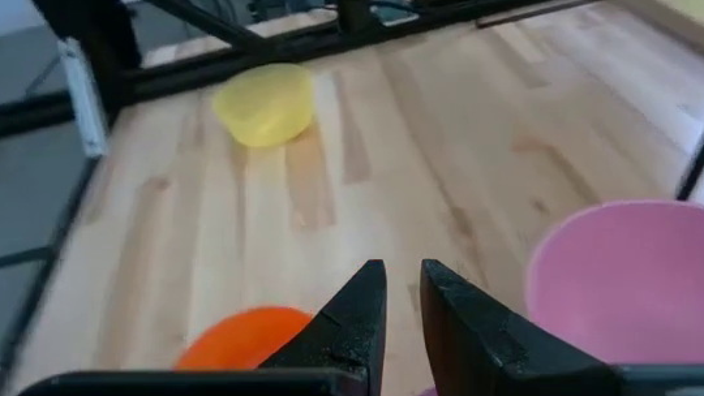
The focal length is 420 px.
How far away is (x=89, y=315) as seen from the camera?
1.201 ft

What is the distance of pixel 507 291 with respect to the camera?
0.304m

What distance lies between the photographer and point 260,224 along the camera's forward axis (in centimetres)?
40.5

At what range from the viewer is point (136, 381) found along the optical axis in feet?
0.113

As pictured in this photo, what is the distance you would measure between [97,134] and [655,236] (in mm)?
601

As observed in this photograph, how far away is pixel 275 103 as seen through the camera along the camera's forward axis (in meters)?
0.529

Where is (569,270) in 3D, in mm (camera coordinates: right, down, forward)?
(134, 44, 254)

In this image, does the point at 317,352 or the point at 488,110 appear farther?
the point at 488,110

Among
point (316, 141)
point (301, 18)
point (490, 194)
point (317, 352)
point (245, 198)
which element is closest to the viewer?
point (317, 352)

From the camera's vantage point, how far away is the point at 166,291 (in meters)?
0.368

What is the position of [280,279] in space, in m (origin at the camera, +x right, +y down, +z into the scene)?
(-0.058, 0.067, 0.353)

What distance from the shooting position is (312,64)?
0.616m

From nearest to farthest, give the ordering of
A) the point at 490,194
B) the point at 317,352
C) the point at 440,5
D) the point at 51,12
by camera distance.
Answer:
the point at 317,352 < the point at 490,194 < the point at 51,12 < the point at 440,5

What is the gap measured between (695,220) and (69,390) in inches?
11.92

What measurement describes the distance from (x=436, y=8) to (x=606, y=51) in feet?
0.799

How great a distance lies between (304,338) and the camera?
0.067 m

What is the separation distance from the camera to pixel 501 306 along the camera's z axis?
0.077m

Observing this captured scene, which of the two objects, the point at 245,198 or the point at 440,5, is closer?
the point at 245,198

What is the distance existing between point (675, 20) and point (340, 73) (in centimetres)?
39.3

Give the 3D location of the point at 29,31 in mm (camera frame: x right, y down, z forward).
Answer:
(-2497, -1286, 3413)

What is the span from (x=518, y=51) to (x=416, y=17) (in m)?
0.158

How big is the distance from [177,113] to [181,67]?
0.099 meters
